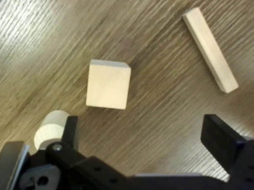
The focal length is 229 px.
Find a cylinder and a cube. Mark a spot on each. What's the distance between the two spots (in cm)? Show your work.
Cylinder: at (51, 130), depth: about 17.6 cm
Cube: at (109, 86), depth: about 16.5 cm
Gap in the image plane: about 5.5 cm
Depth gap = 17.6 - 16.5 = 1.1 cm
Distance = sqrt(gap in the image plane^2 + depth gap^2) = sqrt(5.5^2 + 1.1^2) = 5.6 cm
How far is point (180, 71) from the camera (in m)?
0.190
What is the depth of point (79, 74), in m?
0.193
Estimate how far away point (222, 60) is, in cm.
17.7
